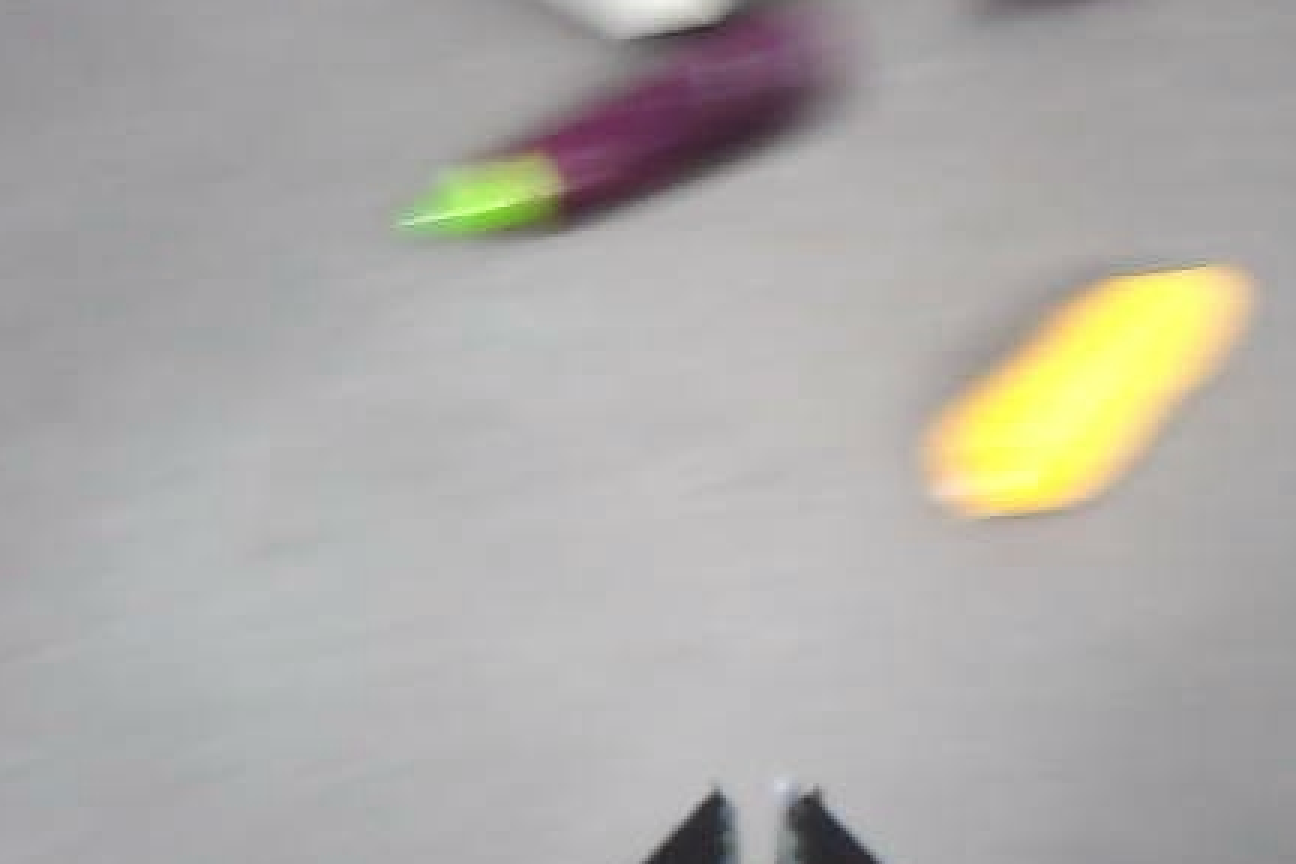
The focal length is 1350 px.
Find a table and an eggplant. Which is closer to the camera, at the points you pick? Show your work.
Table: pixel (244, 538), depth ≈ 43.8 cm
Eggplant: pixel (634, 133), depth ≈ 49.6 cm
Depths: 43.8 < 49.6
Closer: table
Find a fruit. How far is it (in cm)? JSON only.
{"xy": [1087, 388], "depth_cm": 47.8}
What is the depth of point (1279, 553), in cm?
51.2
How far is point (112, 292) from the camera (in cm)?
46.5
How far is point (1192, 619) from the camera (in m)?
0.493
